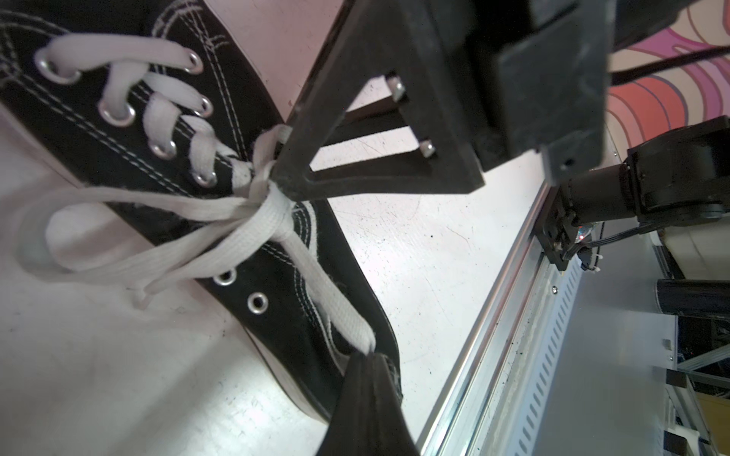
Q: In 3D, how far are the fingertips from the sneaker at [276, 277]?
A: Around 5.2cm
